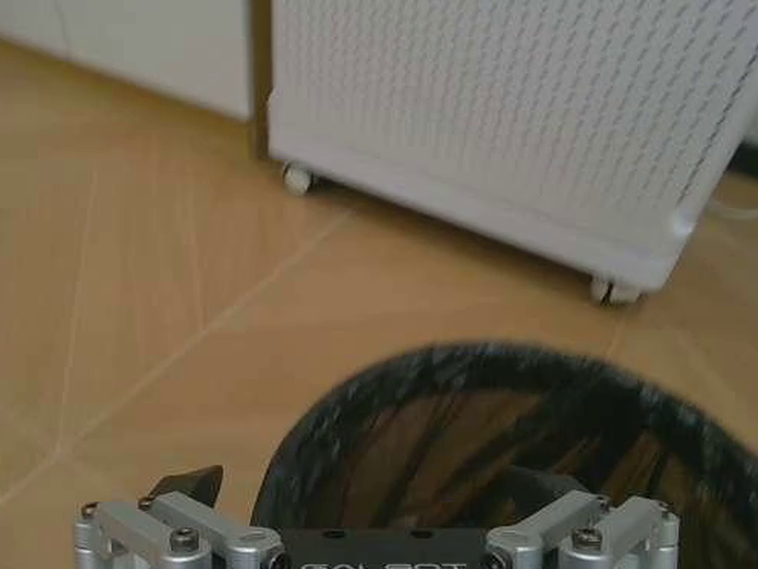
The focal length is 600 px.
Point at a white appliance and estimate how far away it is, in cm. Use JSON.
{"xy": [561, 109], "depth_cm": 62.2}
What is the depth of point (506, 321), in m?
0.723
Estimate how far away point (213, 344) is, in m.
0.673
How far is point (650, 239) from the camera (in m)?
0.651
